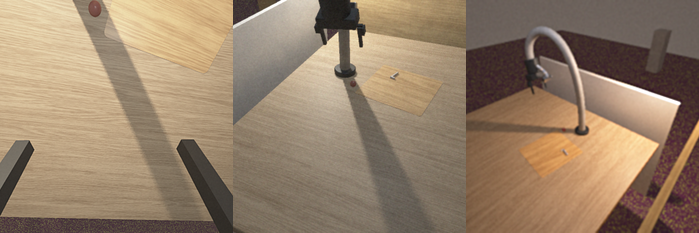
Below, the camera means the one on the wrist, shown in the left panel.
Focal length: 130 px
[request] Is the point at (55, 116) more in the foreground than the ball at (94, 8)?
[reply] no
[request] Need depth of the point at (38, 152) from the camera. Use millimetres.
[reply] It's about 355 millimetres away.
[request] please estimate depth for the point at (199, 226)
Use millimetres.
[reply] Close to 1756 millimetres.
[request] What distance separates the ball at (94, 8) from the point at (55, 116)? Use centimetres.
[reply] That's roughly 24.5 centimetres.
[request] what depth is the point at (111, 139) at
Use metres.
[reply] It's 0.369 metres away.
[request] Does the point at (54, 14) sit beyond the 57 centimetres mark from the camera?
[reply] no
